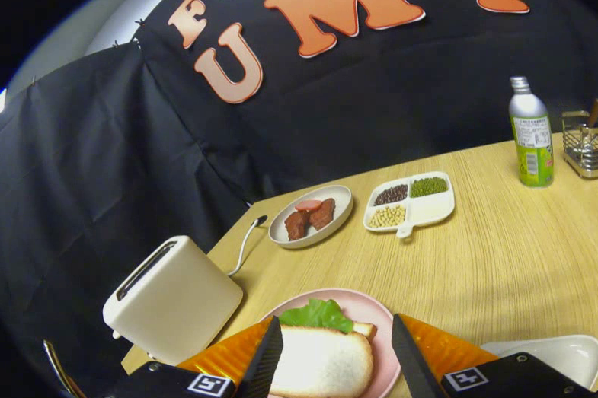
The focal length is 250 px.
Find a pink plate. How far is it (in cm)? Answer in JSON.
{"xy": [362, 308], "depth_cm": 26.9}
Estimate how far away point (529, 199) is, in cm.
29.8
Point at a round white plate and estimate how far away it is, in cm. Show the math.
Position in the image: (339, 192)
Edges: (269, 237), (352, 199)
Size in the image = √((352 - 269)² + (237 - 199)²) = 91 px
Physical size ≈ 20.7 cm
Distance from the camera = focal length × physical size / size in the image = 250 × 20.7 / 91 = 56.9 cm
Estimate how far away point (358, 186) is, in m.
0.612
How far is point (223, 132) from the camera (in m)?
0.926
